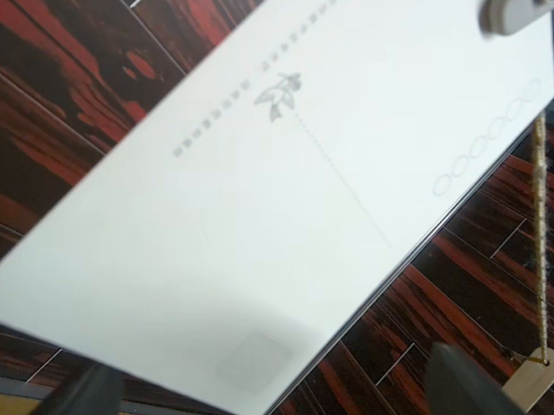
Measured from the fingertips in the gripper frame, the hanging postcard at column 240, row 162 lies 1 cm to the left, 5 cm up and 2 cm forward.
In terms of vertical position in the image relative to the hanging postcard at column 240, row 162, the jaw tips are further down.
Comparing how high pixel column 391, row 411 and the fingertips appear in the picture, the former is lower.
